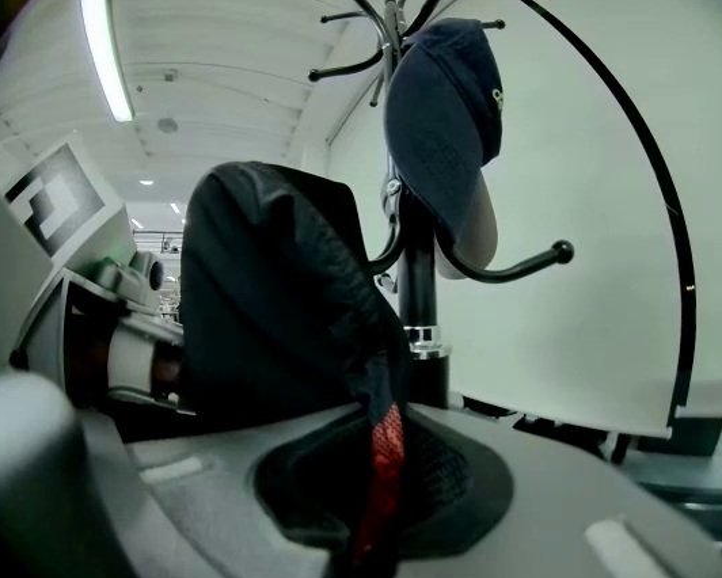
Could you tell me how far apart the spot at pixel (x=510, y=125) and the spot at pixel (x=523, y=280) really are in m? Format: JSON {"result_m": 0.428}
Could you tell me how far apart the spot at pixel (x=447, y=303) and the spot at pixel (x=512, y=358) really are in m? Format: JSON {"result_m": 0.239}
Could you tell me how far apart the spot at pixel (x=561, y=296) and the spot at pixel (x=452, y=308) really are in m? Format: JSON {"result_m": 0.286}
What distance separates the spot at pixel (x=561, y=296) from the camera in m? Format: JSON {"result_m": 0.299}
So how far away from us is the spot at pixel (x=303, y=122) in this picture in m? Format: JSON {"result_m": 1.700}
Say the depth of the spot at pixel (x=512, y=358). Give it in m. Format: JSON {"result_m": 0.378}
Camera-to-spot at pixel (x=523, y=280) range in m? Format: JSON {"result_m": 0.375}
